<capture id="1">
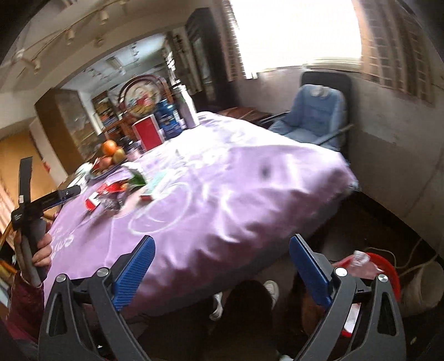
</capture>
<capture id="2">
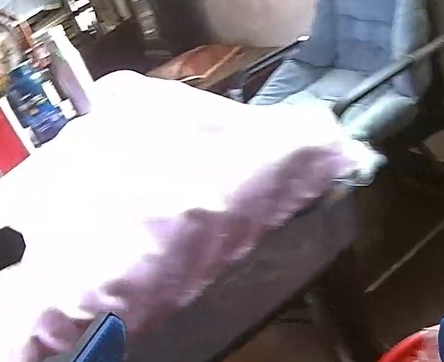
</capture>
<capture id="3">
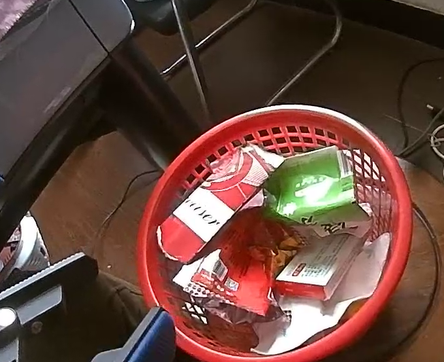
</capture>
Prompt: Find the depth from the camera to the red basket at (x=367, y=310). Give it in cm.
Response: around 22.5 centimetres

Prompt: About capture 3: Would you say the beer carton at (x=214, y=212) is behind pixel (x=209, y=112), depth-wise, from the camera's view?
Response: no

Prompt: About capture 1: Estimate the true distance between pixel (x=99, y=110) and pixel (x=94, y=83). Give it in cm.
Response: around 86.6 centimetres

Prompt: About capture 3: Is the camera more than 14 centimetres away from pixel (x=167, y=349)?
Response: no

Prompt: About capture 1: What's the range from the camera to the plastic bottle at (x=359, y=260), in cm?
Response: around 27.6 centimetres

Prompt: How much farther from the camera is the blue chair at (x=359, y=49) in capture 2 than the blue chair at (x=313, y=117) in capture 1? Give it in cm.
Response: 14.3 centimetres

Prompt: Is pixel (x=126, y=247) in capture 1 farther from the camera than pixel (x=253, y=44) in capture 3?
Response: no

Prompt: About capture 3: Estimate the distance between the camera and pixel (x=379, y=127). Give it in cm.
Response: around 92.8 centimetres

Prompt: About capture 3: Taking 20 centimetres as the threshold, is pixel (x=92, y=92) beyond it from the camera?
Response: yes

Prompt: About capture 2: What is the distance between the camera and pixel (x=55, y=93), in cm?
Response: around 82.5 centimetres

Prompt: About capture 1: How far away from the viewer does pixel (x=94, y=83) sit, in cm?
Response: around 269.6 centimetres

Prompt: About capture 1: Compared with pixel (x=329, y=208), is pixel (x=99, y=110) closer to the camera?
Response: no

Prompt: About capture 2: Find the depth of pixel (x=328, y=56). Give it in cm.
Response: around 116.6 centimetres

